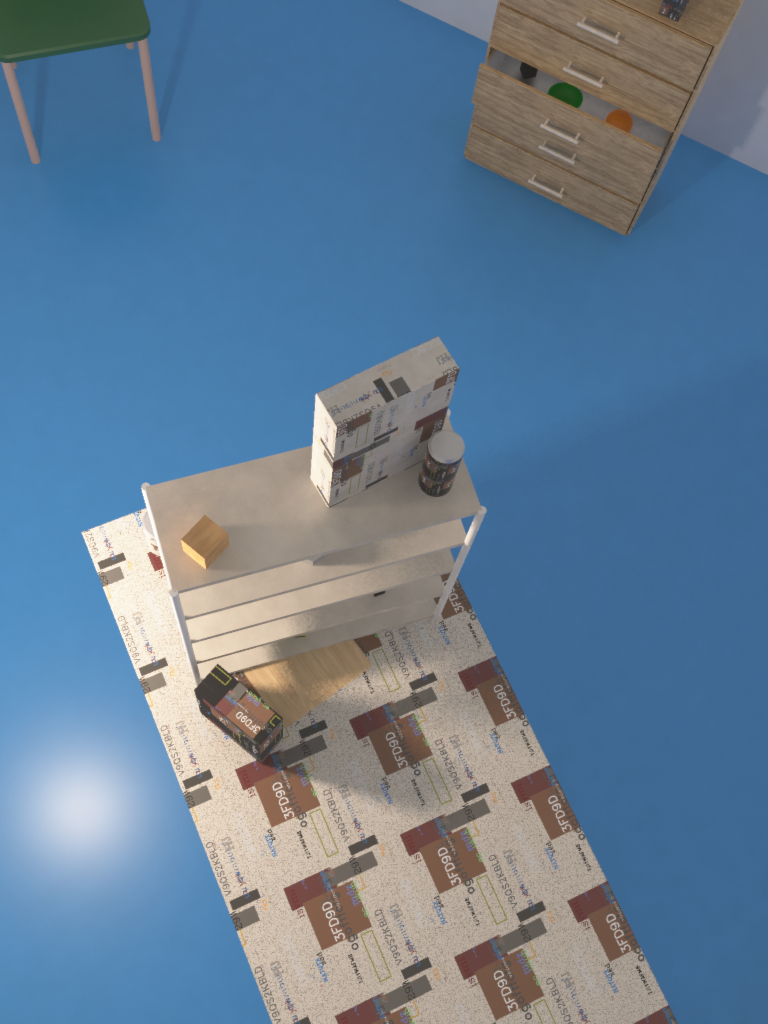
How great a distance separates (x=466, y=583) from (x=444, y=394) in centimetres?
168.2

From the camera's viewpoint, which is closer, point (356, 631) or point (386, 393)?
point (386, 393)

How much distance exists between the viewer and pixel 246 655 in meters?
2.222

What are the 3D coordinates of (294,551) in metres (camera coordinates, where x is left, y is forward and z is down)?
(0.132, 1.724, 0.058)

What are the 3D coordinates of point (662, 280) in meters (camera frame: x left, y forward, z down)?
(-0.872, 3.655, -0.725)

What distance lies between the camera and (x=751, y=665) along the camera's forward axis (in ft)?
10.538

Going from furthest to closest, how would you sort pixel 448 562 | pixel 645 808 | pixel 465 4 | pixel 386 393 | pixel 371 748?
pixel 465 4 > pixel 645 808 > pixel 371 748 > pixel 448 562 > pixel 386 393

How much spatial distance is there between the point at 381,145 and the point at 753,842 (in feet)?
7.774

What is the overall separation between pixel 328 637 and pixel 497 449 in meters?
1.295

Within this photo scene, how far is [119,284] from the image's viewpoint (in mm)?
3489

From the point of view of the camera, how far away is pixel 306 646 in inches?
88.10

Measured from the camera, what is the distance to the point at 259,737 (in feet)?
6.529

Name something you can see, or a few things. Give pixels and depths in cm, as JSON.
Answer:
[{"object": "block", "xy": [205, 541], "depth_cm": 166.7}]

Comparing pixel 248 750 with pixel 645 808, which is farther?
pixel 645 808

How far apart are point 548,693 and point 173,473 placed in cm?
120.1

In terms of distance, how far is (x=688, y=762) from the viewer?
3098mm

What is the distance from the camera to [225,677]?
6.638ft

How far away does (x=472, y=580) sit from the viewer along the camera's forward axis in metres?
3.236
